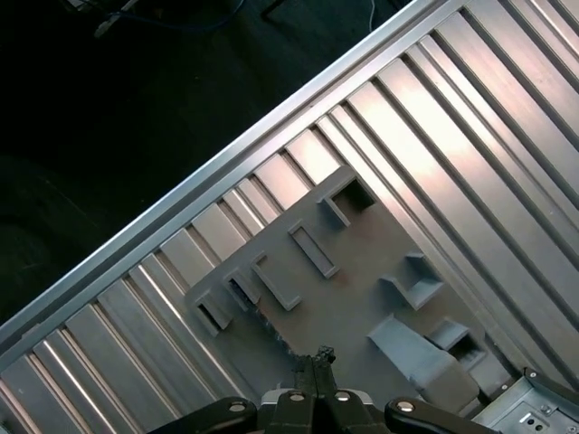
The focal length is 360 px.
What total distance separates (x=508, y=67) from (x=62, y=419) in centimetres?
56.6

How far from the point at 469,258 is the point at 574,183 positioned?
131 millimetres

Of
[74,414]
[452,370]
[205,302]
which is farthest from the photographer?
[74,414]

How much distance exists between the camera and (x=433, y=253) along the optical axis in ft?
1.161

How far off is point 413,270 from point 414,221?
0.050 meters

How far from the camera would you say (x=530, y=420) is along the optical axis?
31.1cm

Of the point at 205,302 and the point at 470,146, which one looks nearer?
the point at 205,302

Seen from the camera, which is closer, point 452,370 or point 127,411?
point 452,370

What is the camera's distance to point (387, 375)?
34.3cm

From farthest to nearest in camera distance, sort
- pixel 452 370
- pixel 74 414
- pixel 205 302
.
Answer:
1. pixel 74 414
2. pixel 205 302
3. pixel 452 370

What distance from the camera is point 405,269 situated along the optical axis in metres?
0.346

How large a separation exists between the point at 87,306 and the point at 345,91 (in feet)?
1.094

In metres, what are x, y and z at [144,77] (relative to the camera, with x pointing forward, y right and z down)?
(1.188, -0.480, -0.483)

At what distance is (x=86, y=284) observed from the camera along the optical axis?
0.351 meters

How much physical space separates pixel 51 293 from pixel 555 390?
0.470 metres

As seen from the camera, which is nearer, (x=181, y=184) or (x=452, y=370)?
(x=452, y=370)

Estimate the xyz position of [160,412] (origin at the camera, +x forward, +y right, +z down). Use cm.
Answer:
(34.3, -12.3, 18.4)

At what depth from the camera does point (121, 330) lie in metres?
0.348

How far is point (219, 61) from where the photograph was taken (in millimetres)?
1200

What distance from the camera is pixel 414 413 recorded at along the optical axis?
107 mm

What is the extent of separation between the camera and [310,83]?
1.189 ft

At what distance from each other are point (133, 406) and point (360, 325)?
9.17 inches

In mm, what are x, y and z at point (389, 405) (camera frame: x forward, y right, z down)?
(111, 32, 57)
